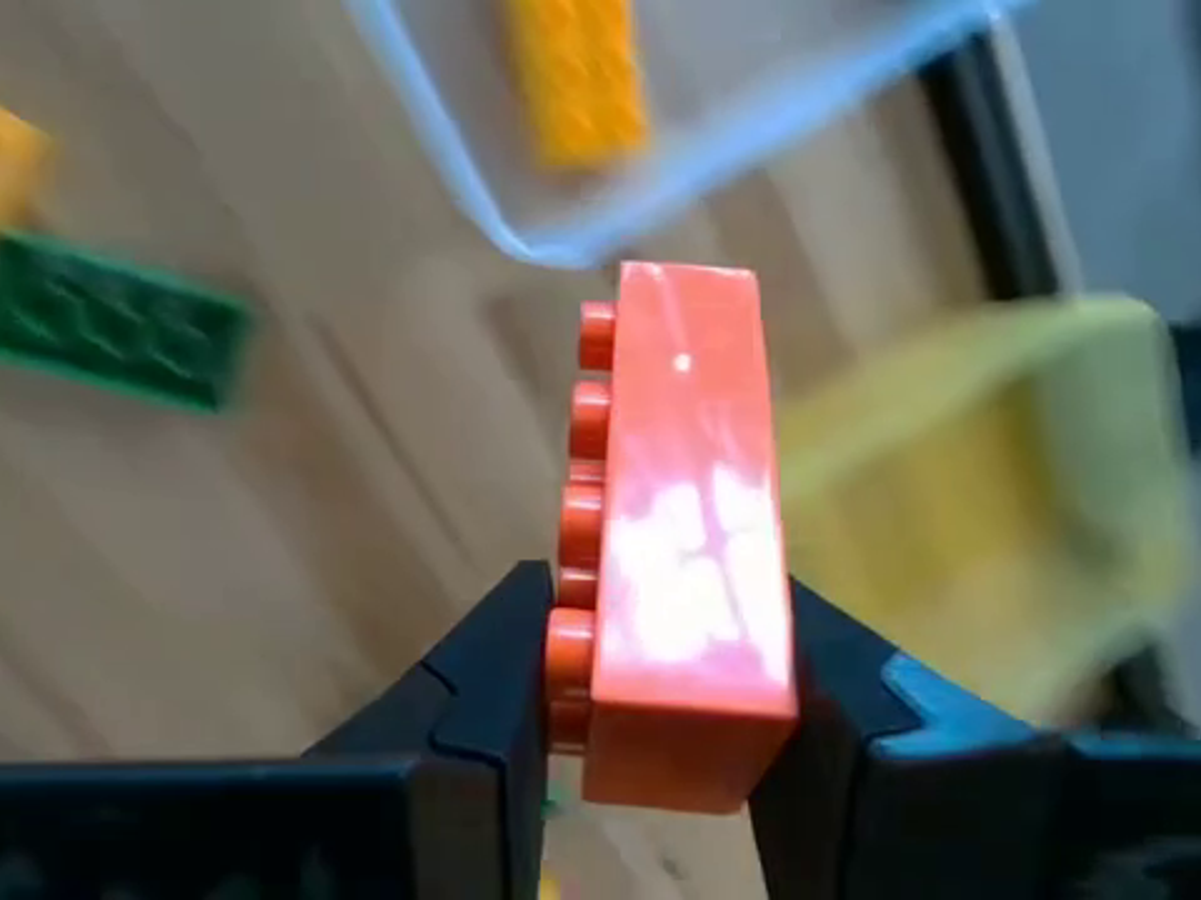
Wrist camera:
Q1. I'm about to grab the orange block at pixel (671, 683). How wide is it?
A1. About 23 millimetres

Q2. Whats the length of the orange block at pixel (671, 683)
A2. About 65 millimetres

